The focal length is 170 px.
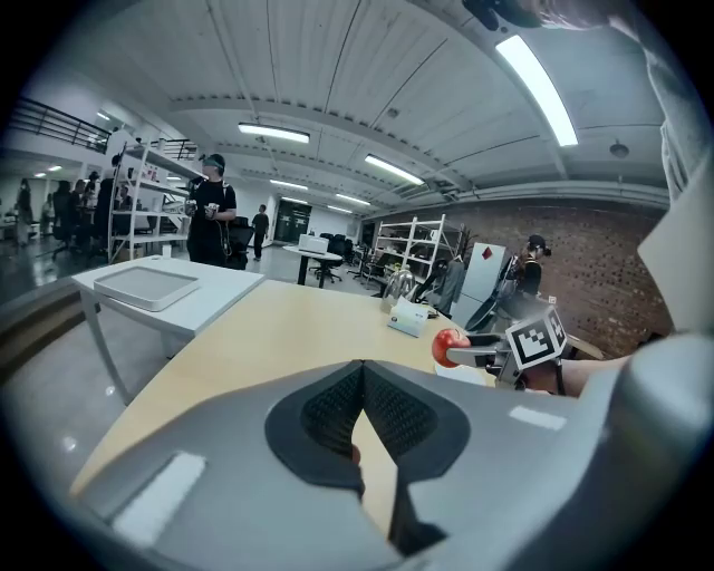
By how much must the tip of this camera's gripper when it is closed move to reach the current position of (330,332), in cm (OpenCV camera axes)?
(-9.6, 10.9, 39.4)

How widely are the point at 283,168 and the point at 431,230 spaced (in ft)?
14.163

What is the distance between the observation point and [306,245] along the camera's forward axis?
248.9cm

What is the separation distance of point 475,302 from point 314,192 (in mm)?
5254

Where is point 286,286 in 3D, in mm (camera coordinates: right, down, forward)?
(-364, 27, 800)

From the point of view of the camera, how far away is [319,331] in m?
0.494

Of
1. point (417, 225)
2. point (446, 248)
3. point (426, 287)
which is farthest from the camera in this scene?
point (417, 225)

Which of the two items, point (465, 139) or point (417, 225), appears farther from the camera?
point (417, 225)

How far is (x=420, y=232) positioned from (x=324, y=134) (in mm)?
3068

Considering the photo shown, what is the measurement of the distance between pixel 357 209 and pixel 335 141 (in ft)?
9.109

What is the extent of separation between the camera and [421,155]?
2.359 meters

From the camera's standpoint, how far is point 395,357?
1.476 ft

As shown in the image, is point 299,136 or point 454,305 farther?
point 454,305

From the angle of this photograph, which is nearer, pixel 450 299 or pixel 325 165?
pixel 450 299

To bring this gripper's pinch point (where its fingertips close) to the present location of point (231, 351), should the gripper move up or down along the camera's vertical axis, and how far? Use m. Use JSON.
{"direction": "down", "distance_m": 0.106}

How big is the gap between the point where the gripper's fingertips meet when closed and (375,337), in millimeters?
448

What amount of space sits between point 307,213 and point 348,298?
5159 mm

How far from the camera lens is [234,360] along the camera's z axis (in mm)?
288

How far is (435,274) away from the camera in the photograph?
1.506m

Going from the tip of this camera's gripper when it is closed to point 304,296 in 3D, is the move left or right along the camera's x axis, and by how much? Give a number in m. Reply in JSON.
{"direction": "left", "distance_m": 0.257}

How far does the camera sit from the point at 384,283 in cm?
161.7

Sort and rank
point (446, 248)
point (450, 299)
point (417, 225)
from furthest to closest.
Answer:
1. point (417, 225)
2. point (446, 248)
3. point (450, 299)

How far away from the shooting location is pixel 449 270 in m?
2.824

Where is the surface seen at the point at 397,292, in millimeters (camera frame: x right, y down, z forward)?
(176, 56, 758)

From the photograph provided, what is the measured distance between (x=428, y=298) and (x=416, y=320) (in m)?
3.111

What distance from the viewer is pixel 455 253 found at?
320.2 centimetres

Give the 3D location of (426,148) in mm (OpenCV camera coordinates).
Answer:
(1100, -2153, 2224)
